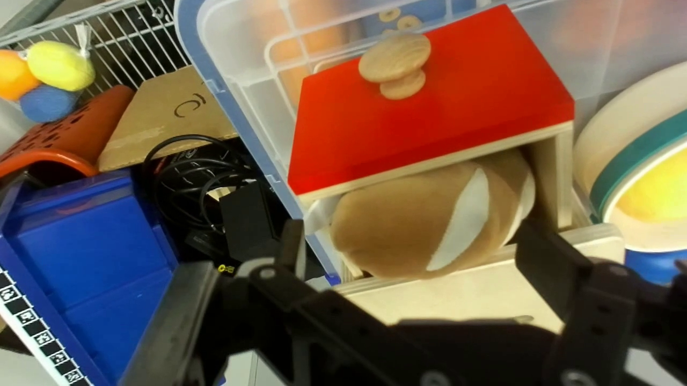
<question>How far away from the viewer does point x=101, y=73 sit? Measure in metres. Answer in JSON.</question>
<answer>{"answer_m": 0.638}</answer>
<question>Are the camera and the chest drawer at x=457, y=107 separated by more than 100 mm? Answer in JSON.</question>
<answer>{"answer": true}</answer>
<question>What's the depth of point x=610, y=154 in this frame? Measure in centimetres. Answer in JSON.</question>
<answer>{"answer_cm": 23.3}</answer>
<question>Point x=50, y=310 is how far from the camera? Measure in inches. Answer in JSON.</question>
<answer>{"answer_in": 16.0}</answer>
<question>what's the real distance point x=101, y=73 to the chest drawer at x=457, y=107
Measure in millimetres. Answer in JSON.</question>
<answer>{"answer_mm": 665}</answer>
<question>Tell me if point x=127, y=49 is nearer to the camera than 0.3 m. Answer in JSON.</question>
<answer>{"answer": false}</answer>
